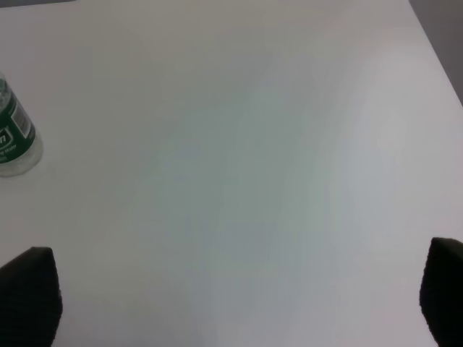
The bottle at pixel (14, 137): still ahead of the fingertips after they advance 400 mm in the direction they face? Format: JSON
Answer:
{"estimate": false}
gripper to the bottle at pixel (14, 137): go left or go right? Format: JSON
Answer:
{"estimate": "left"}
